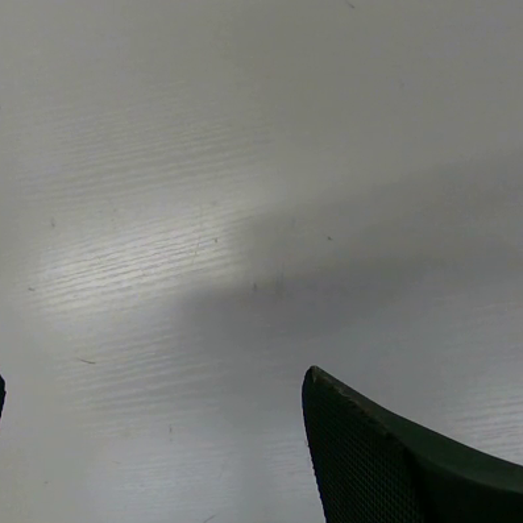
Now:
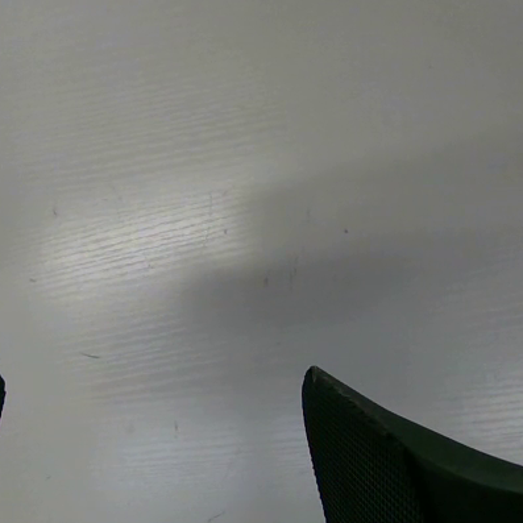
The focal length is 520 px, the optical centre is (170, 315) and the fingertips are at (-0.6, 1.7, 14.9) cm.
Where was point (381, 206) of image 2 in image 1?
[366, 220]
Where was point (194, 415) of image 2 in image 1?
[189, 418]
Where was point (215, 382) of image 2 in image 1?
[210, 385]
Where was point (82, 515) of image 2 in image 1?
[79, 519]
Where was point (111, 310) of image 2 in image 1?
[107, 316]
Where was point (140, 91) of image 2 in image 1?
[134, 109]
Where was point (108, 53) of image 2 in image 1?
[104, 73]
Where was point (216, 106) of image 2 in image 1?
[206, 122]
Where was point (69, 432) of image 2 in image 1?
[65, 437]
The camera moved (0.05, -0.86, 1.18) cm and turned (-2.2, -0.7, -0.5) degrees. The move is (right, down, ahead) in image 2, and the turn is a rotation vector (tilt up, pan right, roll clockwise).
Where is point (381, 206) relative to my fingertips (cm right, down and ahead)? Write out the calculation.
In image 1: (366, 220)
Lens distortion: too large to triangulate
Depth ≈ 27.7 cm
Right of the camera ≈ 11.4 cm
Down from the camera ≈ -5.9 cm
Offset = (right, down, depth) - fingertips = (11.4, -5.9, 27.7) - (-0.6, 1.7, 14.9) = (12.0, -7.6, 12.8) cm
Between the fingers? no
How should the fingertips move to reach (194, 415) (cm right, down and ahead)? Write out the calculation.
In image 1: (189, 418)
Lens distortion: small
With the camera's turn undone = (189, 418) rotated by (2.2, 0.7, 0.5) degrees = (194, 398)
Parallax in y = 398 - 415 = -17 px
Pixels from centre = 398 - 315 = 83 px
Depth = (focal length × move down - pixels from centre × move ahead) / parallax = (520 × (-0.86) - 83 × 1.18) / (-17) = (-447.2 - 97.94) / (-17) = -545.14 / (-17) = 32.1 cm
Right of the camera = (x - centre x) × depth / focal length = (194 - 170) × 32.1 / 520 = 1.5 cm
Down from the camera = (y - centre y) × depth / focal length = (415 - 315) × 32.1 / 520 = 6.2 cm
Offset = (right, down, depth) - fingertips = (1.5, 6.2, 32.1) - (-0.6, 1.7, 14.9) = (2.1, 4.5, 17.2) cm
Between the fingers? no
